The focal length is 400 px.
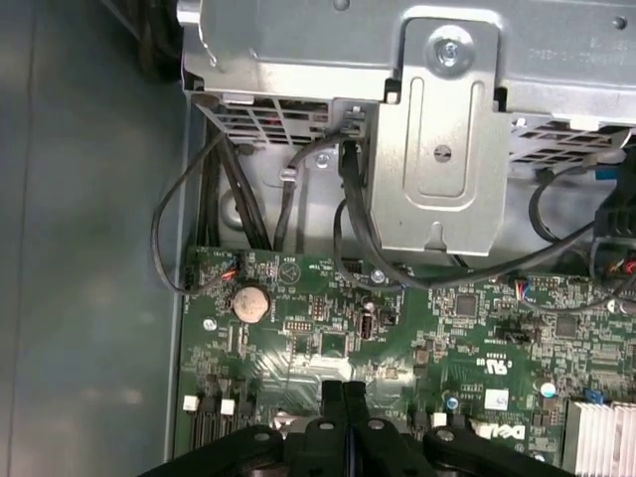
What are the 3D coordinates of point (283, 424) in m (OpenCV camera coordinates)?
(-0.018, 0.104, 0.225)

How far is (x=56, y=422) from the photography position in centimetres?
12.4

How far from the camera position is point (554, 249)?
206 mm

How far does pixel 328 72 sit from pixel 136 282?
0.120 metres

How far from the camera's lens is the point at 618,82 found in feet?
0.463

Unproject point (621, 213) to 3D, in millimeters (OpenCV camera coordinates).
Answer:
(130, -13, 165)

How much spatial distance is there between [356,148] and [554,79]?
7.6cm

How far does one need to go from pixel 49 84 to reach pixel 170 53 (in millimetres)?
55

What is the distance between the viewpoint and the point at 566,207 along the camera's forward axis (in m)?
0.236

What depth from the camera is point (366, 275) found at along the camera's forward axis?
0.739 feet

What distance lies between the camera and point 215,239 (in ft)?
0.783

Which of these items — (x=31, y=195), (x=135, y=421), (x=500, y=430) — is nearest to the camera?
(x=31, y=195)

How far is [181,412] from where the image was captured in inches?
8.94

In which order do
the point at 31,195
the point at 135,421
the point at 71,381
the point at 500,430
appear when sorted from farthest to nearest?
1. the point at 500,430
2. the point at 135,421
3. the point at 71,381
4. the point at 31,195

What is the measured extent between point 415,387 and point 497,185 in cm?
13.4

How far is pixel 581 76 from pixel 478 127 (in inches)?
1.66

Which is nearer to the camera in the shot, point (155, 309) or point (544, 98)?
point (544, 98)

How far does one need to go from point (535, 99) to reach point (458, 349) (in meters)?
0.140

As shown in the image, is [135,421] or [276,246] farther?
[276,246]

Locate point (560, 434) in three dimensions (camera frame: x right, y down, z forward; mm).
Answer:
(142, 111, 225)

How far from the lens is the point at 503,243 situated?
23.6 cm

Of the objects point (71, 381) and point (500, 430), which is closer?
point (71, 381)

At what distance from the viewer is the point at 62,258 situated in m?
0.119
